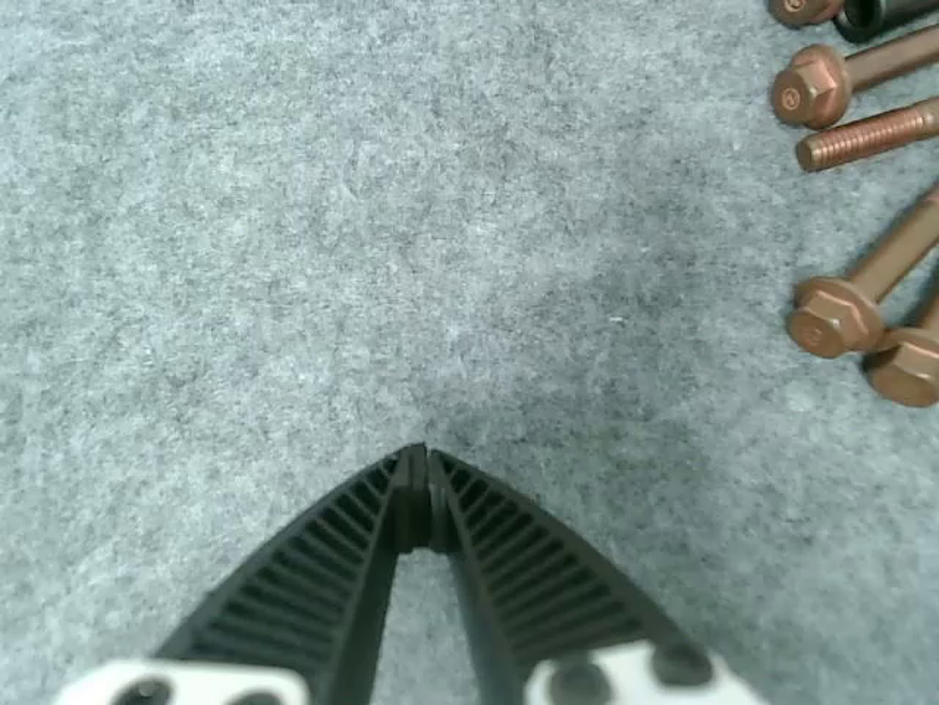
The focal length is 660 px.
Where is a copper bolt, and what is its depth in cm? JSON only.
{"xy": [813, 88], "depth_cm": 16.5}
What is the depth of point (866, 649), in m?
0.143
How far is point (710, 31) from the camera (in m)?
0.188
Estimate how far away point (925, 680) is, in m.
0.140
